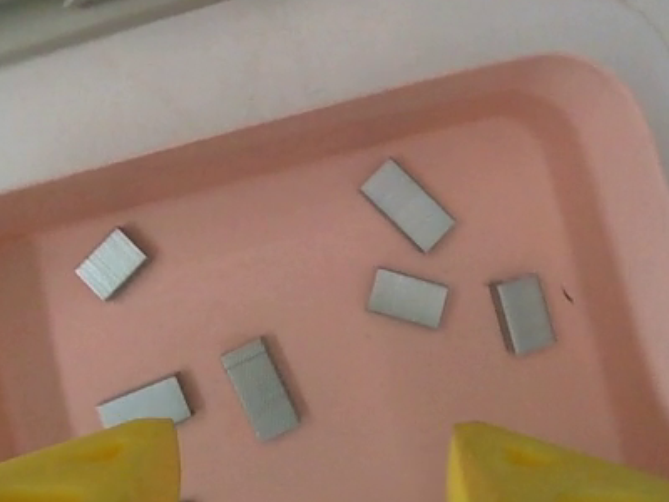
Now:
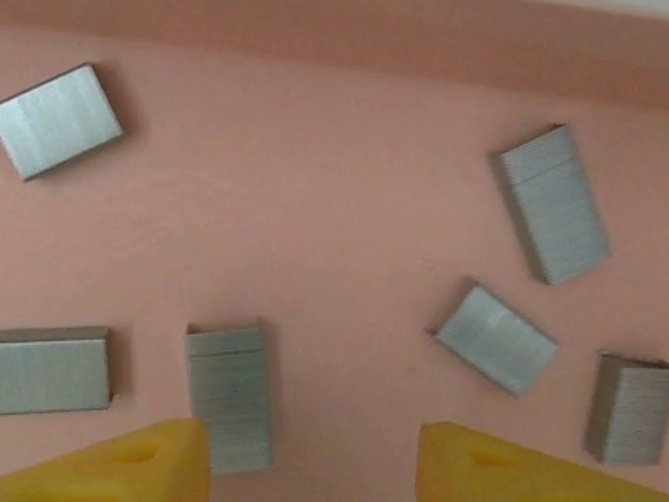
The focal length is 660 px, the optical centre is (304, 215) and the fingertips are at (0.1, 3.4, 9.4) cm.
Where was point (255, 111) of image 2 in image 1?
[216, 218]
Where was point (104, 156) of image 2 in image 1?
[143, 273]
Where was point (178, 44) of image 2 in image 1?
[161, 199]
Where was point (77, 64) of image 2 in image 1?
[111, 229]
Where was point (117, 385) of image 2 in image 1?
[193, 402]
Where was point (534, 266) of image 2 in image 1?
[412, 244]
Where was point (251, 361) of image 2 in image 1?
[261, 361]
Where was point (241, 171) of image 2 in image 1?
[220, 253]
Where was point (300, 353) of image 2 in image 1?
[295, 347]
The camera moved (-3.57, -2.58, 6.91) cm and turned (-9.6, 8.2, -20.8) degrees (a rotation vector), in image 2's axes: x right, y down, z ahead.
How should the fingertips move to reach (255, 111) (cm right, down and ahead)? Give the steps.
In image 1: (216, 218)
Lens distortion: small
Corrected for the turn = (216, 218) rotated by (9.6, -8.2, 20.8) degrees = (142, 56)
Parallax in x = 142 - 255 = -113 px
Pixels from centre = 142 - 304 = -162 px
Depth = (focal length · move right - pixels from centre · move ahead) / parallax = (660 · (-3.57) - (-162) · 6.91) / (-113) = (-2356.2 - (-1119.42)) / (-113) = -1236.78 / (-113) = 10.9 cm
Right of the camera = (x - centre x) · depth / focal length = (255 - 304) · 10.9 / 660 = -0.8 cm
Down from the camera = (y - centre y) · depth / focal length = (111 - 215) · 10.9 / 660 = -1.7 cm
Offset = (right, down, depth) - fingertips = (-0.8, -1.7, 10.9) - (0.1, 3.4, 9.4) = (-0.9, -5.1, 1.5) cm
Would closing now pinch that exact spot? no
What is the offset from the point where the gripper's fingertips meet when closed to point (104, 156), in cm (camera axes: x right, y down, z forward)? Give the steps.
In image 1: (143, 273)
Lens distortion: small
Corrected for the turn = (143, 273) rotated by (9.6, -8.2, 20.8) degrees = (49, 82)
Parallax in y = 82 - 156 = -74 px
Pixels from centre = 82 - 215 = -133 px
Depth = (focal length · move down - pixels from centre · move ahead) / parallax = (660 · (-2.58) - (-133) · 6.91) / (-74) = (-1702.8 - (-919.03)) / (-74) = -783.77 / (-74) = 10.6 cm
Right of the camera = (x - centre x) · depth / focal length = (104 - 304) · 10.6 / 660 = -3.2 cm
Down from the camera = (y - centre y) · depth / focal length = (156 - 215) · 10.6 / 660 = -0.9 cm
Offset = (right, down, depth) - fingertips = (-3.2, -0.9, 10.6) - (0.1, 3.4, 9.4) = (-3.3, -4.3, 1.2) cm
Would closing now pinch that exact spot? no
